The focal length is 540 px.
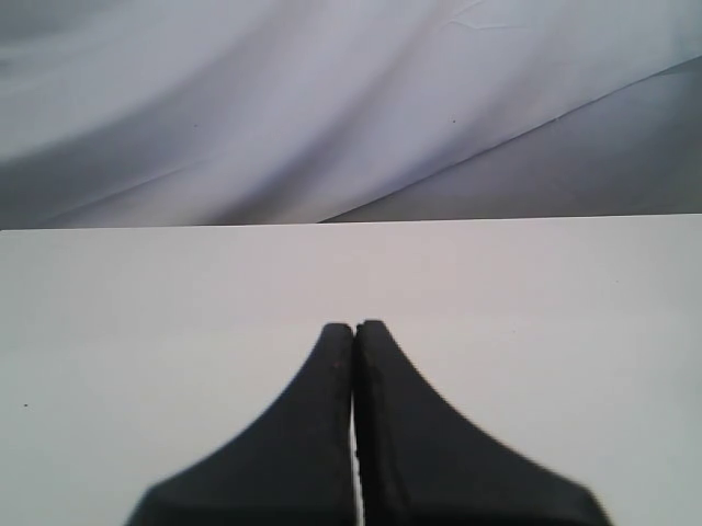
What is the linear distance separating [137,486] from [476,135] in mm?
730

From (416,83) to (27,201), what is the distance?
26.63 inches

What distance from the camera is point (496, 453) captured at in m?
0.07

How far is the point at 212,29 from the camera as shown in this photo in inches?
32.35

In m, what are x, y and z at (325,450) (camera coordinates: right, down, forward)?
(-0.003, 0.026, 0.067)

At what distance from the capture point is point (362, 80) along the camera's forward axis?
85.7 cm

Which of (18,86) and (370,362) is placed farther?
(18,86)

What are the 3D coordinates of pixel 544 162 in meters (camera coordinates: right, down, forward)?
(0.332, -0.129, 0.921)

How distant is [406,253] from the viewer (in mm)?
621

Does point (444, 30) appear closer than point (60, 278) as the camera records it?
No

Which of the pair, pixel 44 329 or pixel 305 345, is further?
pixel 44 329

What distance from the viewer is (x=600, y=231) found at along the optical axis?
25.81 inches

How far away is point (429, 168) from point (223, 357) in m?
0.56

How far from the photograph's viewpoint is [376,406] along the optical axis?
3.20 inches

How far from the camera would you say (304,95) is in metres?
0.86

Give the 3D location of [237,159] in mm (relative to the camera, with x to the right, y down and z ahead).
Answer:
(-186, -132, 902)

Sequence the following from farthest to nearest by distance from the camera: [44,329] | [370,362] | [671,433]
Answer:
[44,329] → [671,433] → [370,362]

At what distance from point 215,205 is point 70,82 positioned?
0.944ft

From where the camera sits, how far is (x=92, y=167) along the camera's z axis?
0.90 meters

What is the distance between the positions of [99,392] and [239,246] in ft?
0.86

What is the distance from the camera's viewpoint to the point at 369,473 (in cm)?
8.9

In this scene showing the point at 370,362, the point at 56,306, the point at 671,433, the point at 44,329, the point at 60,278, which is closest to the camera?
the point at 370,362

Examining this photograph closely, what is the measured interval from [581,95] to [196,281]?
67.3 cm
